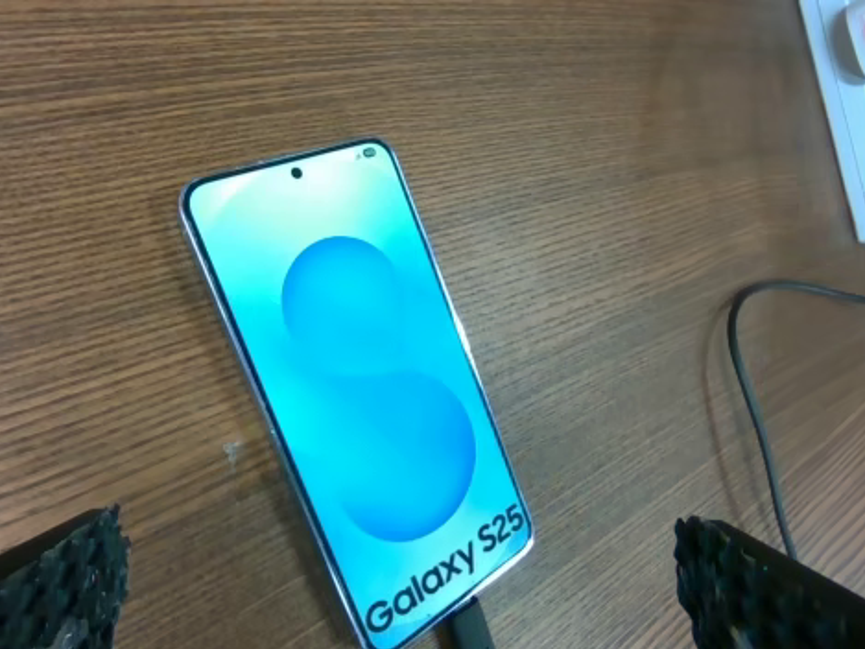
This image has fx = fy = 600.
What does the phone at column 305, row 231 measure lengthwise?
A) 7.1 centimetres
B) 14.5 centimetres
B

